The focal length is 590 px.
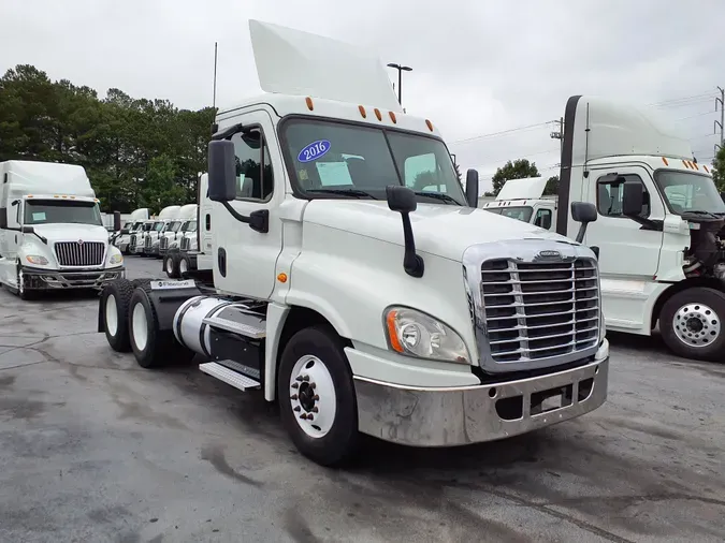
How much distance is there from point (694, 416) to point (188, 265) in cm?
1609

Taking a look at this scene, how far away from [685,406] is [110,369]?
20.5ft

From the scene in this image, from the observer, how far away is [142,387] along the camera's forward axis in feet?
20.3

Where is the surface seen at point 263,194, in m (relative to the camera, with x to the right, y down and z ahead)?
(-0.81, -0.63, 4.85)

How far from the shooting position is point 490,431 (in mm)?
3506

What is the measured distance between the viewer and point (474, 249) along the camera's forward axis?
3564mm

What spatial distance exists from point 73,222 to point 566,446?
42.5 ft

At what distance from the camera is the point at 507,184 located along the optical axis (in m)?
15.6

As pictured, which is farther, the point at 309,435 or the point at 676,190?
the point at 676,190

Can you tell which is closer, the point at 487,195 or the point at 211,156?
the point at 211,156

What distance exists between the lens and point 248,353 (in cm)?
486

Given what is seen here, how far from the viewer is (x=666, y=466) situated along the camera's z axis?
430cm

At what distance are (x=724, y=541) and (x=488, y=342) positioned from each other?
5.39 ft

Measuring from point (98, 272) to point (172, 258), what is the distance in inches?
262

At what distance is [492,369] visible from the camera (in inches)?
138

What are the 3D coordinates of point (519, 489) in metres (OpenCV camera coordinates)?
(1.02, 1.42, 3.84)

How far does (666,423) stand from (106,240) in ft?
40.3

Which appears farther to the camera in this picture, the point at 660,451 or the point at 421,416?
the point at 660,451

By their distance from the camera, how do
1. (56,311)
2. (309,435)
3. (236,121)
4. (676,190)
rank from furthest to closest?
(56,311), (676,190), (236,121), (309,435)

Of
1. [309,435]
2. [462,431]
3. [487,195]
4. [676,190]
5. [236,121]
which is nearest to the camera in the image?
[462,431]

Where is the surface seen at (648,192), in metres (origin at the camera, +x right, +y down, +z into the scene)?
(3.96, -1.09, 8.21)

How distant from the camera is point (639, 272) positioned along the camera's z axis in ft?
27.0

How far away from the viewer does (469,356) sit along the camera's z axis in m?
3.47
